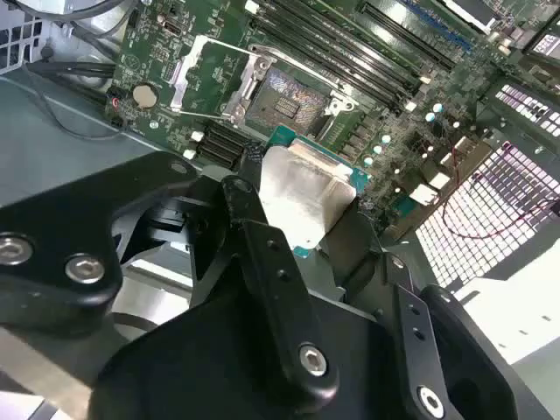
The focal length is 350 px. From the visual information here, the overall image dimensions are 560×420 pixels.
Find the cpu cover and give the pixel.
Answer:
[178, 77]

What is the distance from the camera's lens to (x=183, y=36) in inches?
10.86

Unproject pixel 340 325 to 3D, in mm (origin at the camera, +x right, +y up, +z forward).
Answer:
(15, -27, 81)

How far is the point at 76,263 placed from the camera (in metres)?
0.060

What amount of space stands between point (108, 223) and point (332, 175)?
9.7cm

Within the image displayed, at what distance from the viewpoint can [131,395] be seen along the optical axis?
0.168 ft

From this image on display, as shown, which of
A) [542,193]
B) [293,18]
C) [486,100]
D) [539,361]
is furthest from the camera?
[539,361]

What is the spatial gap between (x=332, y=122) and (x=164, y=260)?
0.183 metres

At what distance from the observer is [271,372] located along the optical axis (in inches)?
2.40

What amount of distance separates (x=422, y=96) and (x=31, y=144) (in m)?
0.304

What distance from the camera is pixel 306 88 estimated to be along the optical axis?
295 millimetres

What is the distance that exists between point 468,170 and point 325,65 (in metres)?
0.154

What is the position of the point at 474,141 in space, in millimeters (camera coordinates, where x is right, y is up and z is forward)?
(176, 60, 308)

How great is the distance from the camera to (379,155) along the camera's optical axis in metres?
0.331

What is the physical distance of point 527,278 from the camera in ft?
0.713

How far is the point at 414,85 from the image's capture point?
0.290m

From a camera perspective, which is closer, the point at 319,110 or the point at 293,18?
the point at 293,18

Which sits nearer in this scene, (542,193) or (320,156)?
(320,156)
